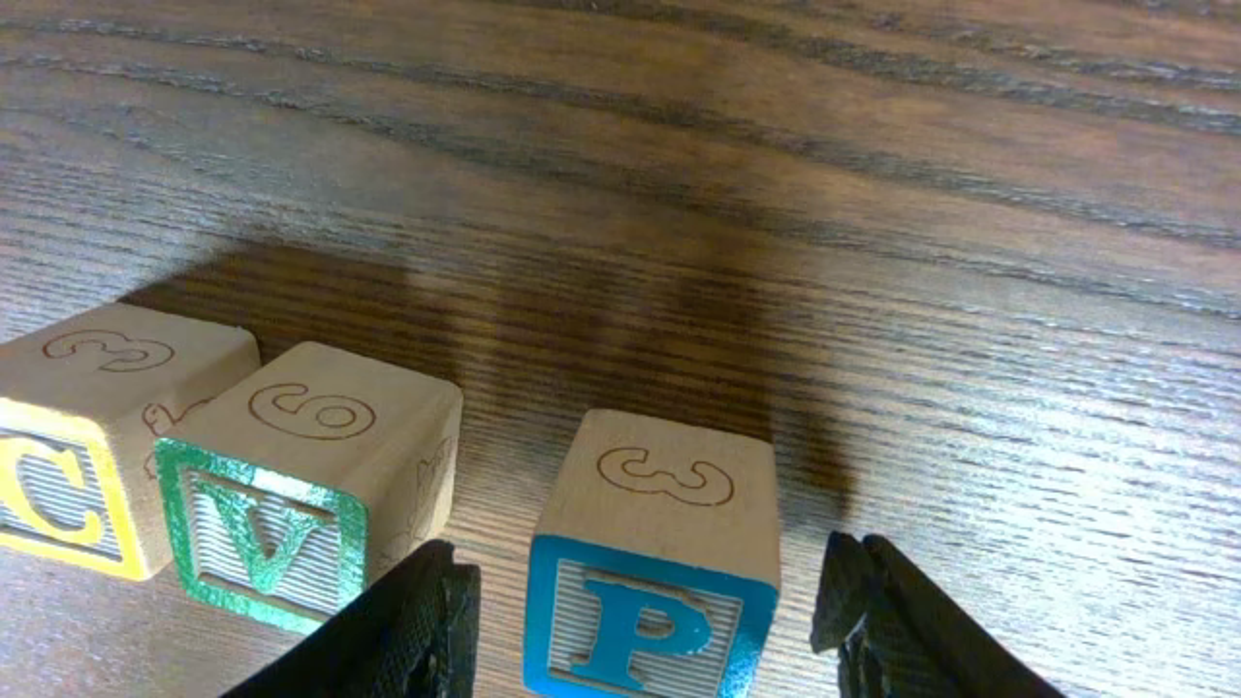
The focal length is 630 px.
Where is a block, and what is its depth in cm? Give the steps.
Pixel: (652, 590)
Edges: (532, 550), (777, 565)
Span in pixels = √((777 - 532)² + (565 - 550)²) = 245 px
Physical span ≈ 2.9 cm
Depth = focal length × physical span / span in pixels = 630 × 2.9 / 245 = 7.5 cm
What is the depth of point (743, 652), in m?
0.077
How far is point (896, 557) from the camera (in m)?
0.080
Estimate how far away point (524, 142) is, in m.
0.086
